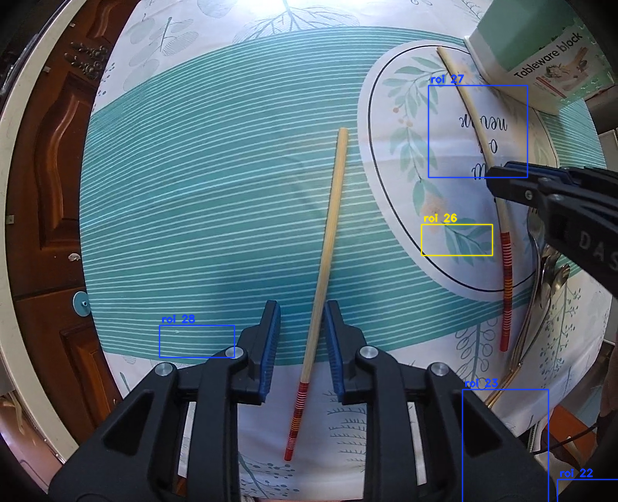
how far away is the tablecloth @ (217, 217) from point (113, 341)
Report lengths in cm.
13.2 cm.

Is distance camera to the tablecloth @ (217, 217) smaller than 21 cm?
Yes.

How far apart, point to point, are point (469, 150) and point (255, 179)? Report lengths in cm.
12.9 cm.

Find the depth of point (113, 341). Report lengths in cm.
12.7 cm.

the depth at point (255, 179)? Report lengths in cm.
11.8 cm.

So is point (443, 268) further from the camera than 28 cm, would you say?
No.

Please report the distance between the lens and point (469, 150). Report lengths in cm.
11.1 cm.

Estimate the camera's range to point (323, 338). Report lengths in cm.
11.8 cm.

